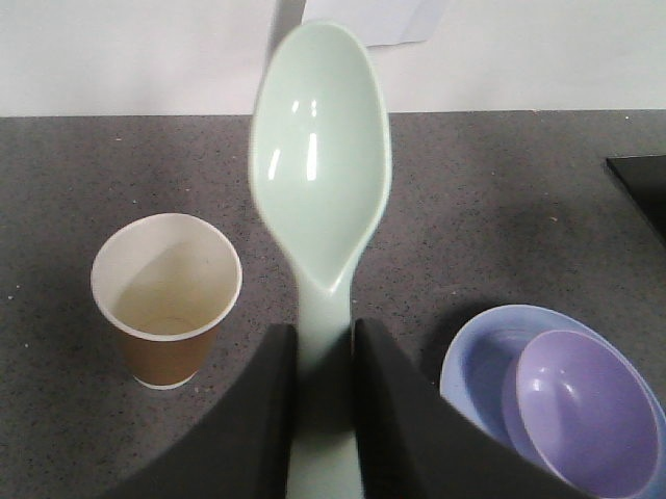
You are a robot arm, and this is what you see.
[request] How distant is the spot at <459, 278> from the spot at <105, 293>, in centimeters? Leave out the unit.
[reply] 35.0
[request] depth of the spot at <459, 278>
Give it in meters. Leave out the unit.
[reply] 0.537
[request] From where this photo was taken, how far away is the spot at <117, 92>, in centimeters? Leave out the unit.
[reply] 52.9
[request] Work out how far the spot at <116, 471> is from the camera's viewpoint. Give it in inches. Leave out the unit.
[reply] 14.2
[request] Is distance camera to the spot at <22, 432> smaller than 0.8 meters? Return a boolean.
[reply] true
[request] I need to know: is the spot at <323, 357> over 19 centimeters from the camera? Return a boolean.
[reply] false
